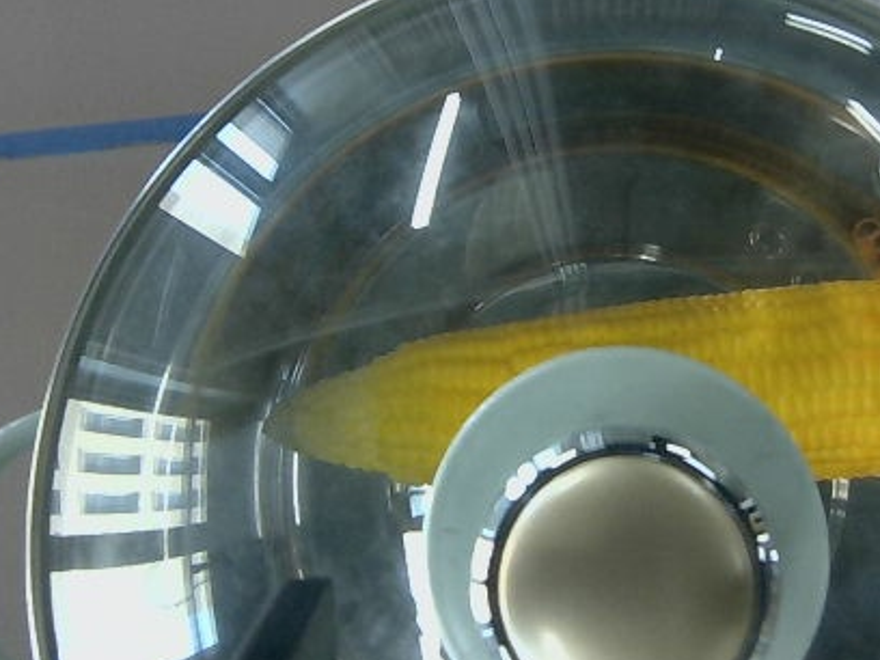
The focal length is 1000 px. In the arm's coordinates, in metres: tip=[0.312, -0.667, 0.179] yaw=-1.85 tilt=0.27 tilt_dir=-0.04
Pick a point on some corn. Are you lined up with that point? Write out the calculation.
Corn: at (861, 365)
Where the gripper would land: (632, 592)
Gap right in the image ≈ 0.056 m
Gap up in the image ≈ 0.037 m
Image right, in the arm's axes = (cos(yaw), sin(yaw)) = (cos(-1.85), sin(-1.85)) = (-0.276, -0.961)
Image up, in the arm's axes = (-sin(yaw), cos(yaw)) = (0.961, -0.276)
Move = gap right × image right + gap up × image up = 0.056 × (-0.276, -0.961) + 0.037 × (0.961, -0.276) = (0.020, -0.064) m
Target = tip + move = (0.312, -0.667) + (0.020, -0.064) = (0.332, -0.731) m
Length of the move = √(0.020² + (-0.064)²) = 0.067 m
Lined up (within 0.02 m)? 0.067 ≥ 0.02, so no
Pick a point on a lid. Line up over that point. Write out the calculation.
Lid: at (328, 186)
Where the gripper would land: (632, 592)
Gap right in the image ≈ -0.069 m
Gap up in the image ≈ 0.080 m
Image right, in the arm's axes = (cos(yaw), sin(yaw)) = (cos(-1.85), sin(-1.85)) = (-0.276, -0.961)
Image up, in the arm's axes = (-sin(yaw), cos(yaw)) = (0.961, -0.276)
Move = gap right × image right + gap up × image up = -0.069 × (-0.276, -0.961) + 0.080 × (0.961, -0.276) = (0.096, 0.044) m
Target = tip + move = (0.312, -0.667) + (0.096, 0.044) = (0.408, -0.623) m
Length of the move = √(0.096² + 0.044²) = 0.106 m
Lined up already (within 0.02 m)? 0.106 ≥ 0.02, so no
